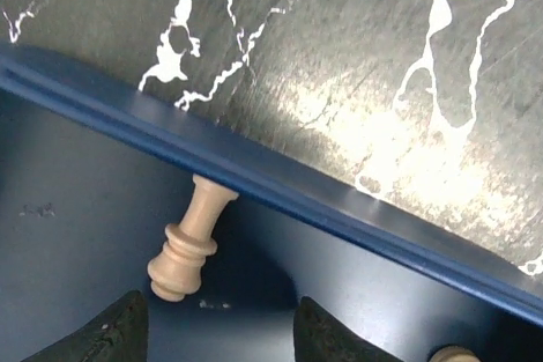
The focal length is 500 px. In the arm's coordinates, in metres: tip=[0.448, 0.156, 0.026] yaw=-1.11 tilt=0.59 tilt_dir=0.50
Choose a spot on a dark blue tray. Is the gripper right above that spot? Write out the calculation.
Dark blue tray: at (325, 212)
Going straight down, the gripper lands at: (219, 298)
Offset right in the picture ≈ 0.021 m
Offset up in the picture ≈ 0.040 m
Picture right, in the arm's axes = (cos(yaw), sin(yaw)) = (cos(-1.11), sin(-1.11)) = (0.445, -0.896)
Picture up, in the arm's axes = (-sin(yaw), cos(yaw)) = (0.896, 0.445)
Move = offset right · picture right + offset up · picture up = 0.021 · (0.445, -0.896) + 0.040 · (0.896, 0.445) = (0.045, -0.001) m
Target = tip + move = (0.448, 0.156) + (0.045, -0.001) = (0.493, 0.155) m
Distance to move = √(0.045² + (-0.001)²) = 0.045 m
Lined up (within 0.02 m)? 0.045 ≥ 0.02, so no
